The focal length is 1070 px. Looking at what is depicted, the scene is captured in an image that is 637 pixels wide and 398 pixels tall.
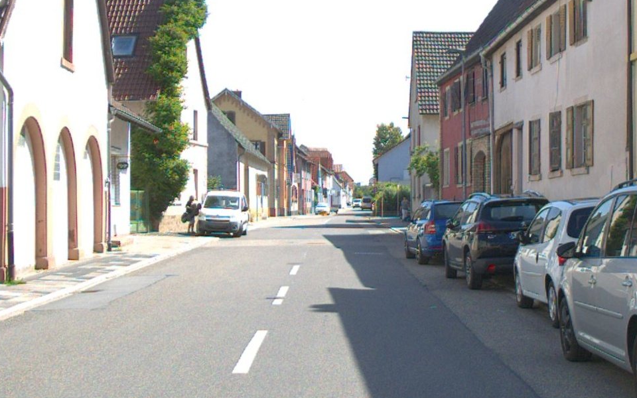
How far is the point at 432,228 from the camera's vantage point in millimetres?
24101

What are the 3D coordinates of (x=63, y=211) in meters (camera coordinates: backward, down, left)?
(-25.29, 0.28, 5.99)

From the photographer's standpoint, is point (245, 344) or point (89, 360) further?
point (245, 344)

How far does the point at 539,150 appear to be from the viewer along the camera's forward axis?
28204mm

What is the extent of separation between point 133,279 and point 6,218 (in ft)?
8.76

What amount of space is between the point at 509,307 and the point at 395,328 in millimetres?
2973

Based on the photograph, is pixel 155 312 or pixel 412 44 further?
pixel 412 44

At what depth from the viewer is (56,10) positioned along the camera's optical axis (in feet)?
76.3

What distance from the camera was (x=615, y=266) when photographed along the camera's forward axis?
8483 millimetres

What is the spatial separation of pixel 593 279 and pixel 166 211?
1490 inches

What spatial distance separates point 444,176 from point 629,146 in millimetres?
25509

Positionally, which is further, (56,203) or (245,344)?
(56,203)

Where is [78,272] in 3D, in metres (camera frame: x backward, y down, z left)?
(-22.36, 1.46, 4.99)

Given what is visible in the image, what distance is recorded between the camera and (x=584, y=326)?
9.89 m

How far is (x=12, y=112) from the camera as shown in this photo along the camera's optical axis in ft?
63.2

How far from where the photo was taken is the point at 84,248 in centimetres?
2651

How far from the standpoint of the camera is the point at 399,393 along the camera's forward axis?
8.33 m

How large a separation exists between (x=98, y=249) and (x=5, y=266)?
1019 cm

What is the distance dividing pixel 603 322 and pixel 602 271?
1.32ft

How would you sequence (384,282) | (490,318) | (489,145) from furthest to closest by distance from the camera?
(489,145) → (384,282) → (490,318)

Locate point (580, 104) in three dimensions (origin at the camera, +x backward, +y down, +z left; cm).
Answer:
(-2457, -207, -603)

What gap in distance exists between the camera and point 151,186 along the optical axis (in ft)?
144

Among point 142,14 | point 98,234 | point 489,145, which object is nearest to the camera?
point 98,234
